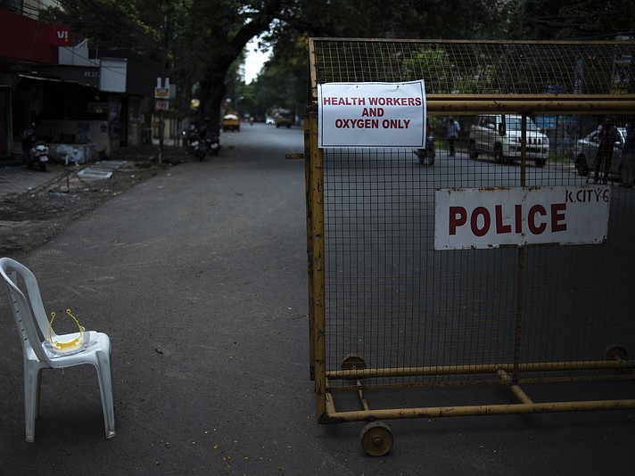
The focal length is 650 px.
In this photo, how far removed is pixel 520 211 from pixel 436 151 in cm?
124

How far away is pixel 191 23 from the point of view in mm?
22494

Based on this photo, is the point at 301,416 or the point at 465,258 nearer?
the point at 301,416

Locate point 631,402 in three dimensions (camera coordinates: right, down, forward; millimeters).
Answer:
(1946, 1019, 4076)

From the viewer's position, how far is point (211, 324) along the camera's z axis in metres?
6.07

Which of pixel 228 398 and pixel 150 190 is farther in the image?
pixel 150 190

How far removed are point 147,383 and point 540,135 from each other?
11.1ft

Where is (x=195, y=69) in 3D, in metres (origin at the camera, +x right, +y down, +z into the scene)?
(-5.44, -7.51, 29.09)

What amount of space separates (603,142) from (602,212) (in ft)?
2.70

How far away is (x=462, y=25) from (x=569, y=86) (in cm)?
1510

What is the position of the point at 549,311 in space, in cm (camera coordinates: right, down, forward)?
(214, 68, 607)

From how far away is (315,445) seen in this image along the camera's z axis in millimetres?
3895

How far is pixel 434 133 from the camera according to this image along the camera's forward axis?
15.0ft

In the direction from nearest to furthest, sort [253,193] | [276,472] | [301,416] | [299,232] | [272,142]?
[276,472] < [301,416] < [299,232] < [253,193] < [272,142]

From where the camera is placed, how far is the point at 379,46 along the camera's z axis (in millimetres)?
4351

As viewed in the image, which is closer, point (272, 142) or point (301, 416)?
point (301, 416)

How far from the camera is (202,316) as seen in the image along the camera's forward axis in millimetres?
6295

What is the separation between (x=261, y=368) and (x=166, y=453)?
4.52ft

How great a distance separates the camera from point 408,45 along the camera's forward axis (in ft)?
14.3

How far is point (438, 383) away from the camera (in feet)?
14.3

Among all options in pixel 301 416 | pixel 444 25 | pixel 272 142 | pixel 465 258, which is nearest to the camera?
pixel 301 416

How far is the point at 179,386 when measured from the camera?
467cm

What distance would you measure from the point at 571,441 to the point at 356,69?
2692 mm
